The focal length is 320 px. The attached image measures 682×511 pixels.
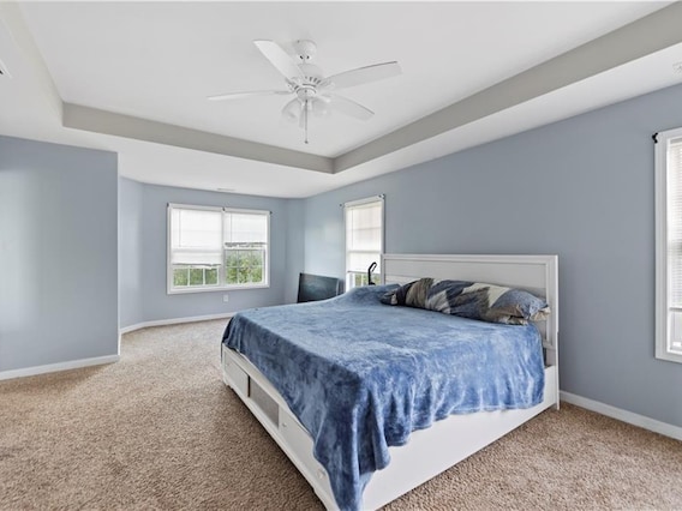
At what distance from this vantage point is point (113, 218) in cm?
359

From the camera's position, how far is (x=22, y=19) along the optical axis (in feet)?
5.82

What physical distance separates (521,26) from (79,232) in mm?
4316

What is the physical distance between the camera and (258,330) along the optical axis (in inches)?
92.9

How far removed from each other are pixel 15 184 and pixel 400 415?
4.13 meters

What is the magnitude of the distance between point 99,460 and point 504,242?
361cm

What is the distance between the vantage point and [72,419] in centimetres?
232

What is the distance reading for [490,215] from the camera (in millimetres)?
3367

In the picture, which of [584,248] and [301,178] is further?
[301,178]

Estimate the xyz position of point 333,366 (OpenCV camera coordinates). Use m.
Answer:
(-0.04, 0.56, 1.63)

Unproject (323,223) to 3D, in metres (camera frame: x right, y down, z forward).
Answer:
(-0.33, -0.58, 5.86)

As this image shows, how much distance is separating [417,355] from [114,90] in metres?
3.10

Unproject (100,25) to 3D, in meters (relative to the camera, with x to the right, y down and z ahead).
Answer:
(-1.43, -1.36, 1.85)

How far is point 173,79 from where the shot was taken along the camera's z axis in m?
2.46

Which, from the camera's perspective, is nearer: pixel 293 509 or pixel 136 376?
pixel 293 509

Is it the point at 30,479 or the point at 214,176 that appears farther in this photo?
the point at 214,176

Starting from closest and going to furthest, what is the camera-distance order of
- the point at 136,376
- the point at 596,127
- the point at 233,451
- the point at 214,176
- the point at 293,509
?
the point at 293,509 < the point at 233,451 < the point at 596,127 < the point at 136,376 < the point at 214,176

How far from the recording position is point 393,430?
1532mm

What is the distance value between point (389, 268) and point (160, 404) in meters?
2.94

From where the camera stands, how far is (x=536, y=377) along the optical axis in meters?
2.41

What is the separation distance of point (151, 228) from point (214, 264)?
1.19 metres

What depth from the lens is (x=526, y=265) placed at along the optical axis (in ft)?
9.56

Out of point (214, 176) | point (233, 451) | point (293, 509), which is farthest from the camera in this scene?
point (214, 176)
